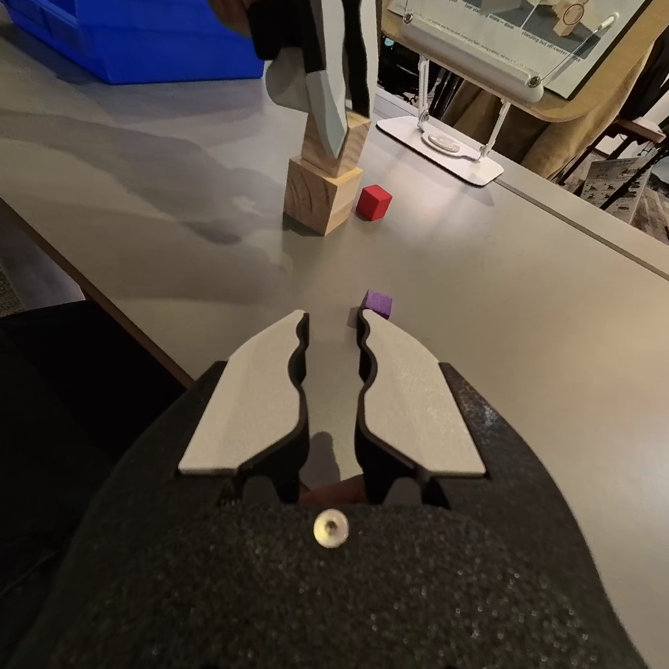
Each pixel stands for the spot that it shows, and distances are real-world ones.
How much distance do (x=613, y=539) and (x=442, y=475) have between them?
0.673ft

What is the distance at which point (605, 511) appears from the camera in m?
0.181

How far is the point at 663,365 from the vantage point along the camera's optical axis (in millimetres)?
295

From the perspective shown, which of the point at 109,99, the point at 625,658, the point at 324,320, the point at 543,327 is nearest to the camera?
the point at 625,658

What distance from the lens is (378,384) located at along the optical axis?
0.085 meters

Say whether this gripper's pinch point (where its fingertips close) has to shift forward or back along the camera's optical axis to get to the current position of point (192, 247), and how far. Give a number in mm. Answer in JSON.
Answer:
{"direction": "forward", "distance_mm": 78}

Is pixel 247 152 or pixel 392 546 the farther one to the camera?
pixel 247 152

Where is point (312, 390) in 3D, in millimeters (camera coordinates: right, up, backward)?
(-14, -35, -178)

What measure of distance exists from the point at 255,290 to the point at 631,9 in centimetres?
51.5

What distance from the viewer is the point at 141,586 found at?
43mm

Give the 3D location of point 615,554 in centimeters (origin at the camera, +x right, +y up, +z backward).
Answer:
(16.6, -13.0, -16.6)

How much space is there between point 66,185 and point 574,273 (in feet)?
1.802

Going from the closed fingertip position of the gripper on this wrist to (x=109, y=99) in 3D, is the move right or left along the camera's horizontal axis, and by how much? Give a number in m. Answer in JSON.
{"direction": "left", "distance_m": 0.255}

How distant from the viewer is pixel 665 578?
0.165 m

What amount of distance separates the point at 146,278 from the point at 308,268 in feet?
0.393

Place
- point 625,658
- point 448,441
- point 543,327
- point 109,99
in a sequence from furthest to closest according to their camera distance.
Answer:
point 109,99
point 543,327
point 448,441
point 625,658

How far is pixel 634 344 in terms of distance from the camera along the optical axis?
30.6cm

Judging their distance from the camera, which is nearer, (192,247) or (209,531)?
(209,531)

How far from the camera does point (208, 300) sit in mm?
197

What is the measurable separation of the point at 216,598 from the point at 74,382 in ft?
1.050

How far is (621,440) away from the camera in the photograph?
0.219m

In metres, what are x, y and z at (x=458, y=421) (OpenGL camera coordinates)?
(0.033, -0.023, -0.074)

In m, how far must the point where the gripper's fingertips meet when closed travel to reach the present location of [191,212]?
0.188

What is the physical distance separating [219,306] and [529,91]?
1.480 ft

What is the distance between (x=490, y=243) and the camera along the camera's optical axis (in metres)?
0.356

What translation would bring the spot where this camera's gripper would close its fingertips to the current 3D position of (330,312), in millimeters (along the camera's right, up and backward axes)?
(-2, 7, -76)

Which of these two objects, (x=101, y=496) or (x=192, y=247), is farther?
(x=192, y=247)
